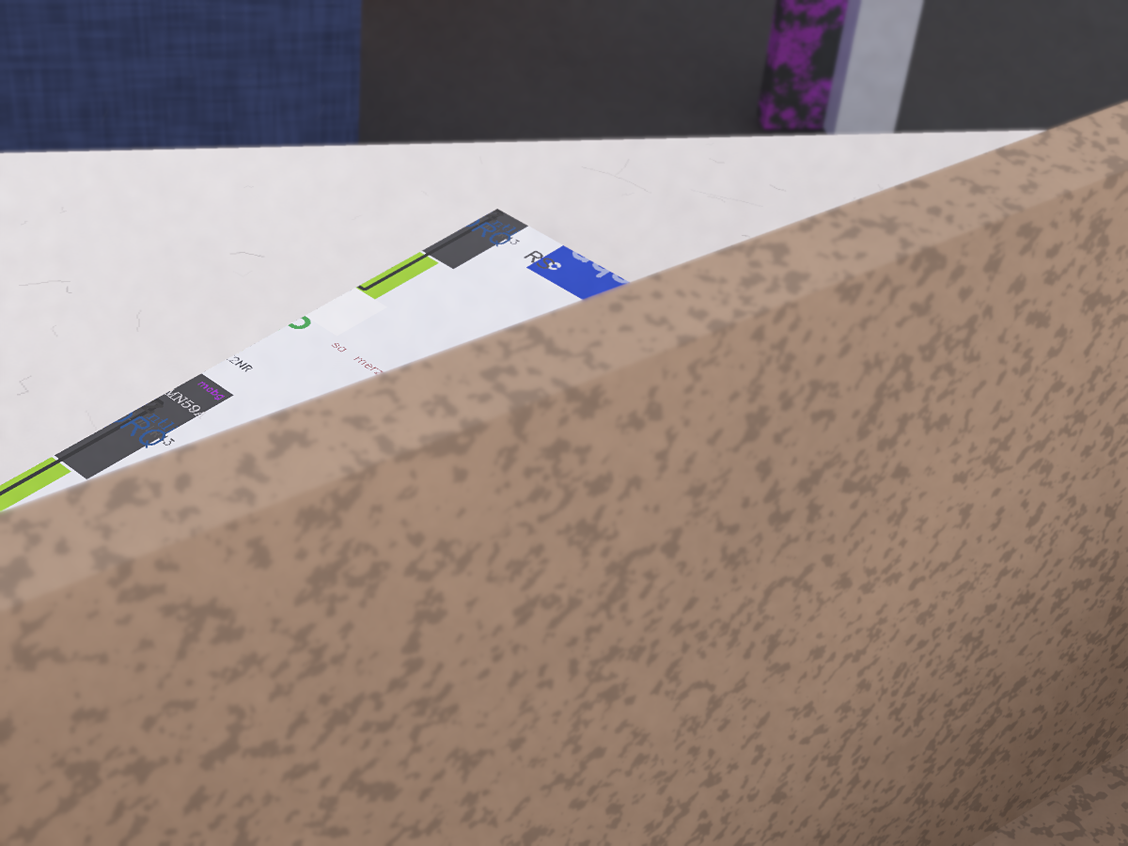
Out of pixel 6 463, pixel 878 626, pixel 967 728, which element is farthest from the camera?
pixel 6 463

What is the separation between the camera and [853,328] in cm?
24.9

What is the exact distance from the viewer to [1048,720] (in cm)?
37.2

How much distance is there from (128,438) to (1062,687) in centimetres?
21.8

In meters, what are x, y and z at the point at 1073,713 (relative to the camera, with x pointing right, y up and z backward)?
(0.101, -0.058, -0.378)

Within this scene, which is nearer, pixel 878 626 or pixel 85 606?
pixel 85 606

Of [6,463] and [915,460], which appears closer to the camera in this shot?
[915,460]

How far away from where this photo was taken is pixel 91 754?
0.206 metres

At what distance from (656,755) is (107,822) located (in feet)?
0.311

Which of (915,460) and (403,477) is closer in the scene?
(403,477)

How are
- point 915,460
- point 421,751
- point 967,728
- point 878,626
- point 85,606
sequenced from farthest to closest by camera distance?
point 967,728 > point 878,626 > point 915,460 > point 421,751 > point 85,606

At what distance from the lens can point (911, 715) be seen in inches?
13.04

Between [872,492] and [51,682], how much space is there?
128 mm

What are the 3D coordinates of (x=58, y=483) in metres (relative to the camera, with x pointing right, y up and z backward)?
(-0.114, -0.014, -0.432)

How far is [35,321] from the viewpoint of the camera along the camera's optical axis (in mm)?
496

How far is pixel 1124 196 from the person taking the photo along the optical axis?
0.273 m

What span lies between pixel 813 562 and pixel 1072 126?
74 millimetres

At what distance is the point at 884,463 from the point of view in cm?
27.5

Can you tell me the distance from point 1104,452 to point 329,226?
27.9 cm

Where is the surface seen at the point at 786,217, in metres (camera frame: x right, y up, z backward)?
(0.066, 0.061, -0.565)

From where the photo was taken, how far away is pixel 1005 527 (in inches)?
12.25

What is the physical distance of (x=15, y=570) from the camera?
19.0 centimetres

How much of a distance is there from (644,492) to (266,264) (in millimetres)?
302
